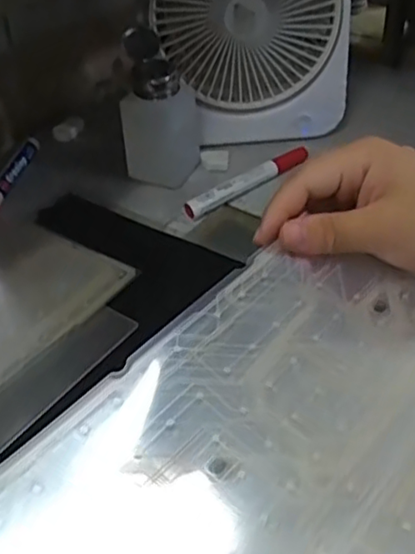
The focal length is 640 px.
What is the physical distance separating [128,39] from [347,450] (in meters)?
0.392

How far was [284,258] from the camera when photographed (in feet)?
1.147

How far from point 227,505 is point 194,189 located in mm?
363

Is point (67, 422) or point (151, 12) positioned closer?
point (67, 422)

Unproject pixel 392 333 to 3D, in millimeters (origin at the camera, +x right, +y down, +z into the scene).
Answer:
(97, 30, 335)

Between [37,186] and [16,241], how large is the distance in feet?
0.289

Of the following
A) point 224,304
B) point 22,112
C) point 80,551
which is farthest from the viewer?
point 22,112

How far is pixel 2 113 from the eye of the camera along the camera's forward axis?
0.686m

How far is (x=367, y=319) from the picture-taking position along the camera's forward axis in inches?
13.36

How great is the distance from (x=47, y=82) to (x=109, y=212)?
0.229 m

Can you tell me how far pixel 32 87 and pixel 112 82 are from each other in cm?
11.8

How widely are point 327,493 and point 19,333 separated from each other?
0.249m

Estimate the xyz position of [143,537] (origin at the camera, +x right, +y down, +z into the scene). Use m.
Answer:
(-0.025, 0.102, 0.257)

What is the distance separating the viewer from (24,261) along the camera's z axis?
504 millimetres

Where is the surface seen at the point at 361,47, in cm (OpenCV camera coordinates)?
(21.3, -31.8, 87.4)

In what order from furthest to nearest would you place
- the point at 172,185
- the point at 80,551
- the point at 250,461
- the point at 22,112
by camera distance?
the point at 22,112 → the point at 172,185 → the point at 250,461 → the point at 80,551

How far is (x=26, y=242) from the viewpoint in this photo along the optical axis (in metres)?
0.519

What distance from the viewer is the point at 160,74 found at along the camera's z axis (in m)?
0.533

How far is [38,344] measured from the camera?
432 millimetres

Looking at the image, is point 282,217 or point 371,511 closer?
point 371,511

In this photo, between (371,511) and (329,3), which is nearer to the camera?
(371,511)

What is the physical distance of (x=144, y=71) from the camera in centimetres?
53.5

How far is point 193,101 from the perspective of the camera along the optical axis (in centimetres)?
59.0
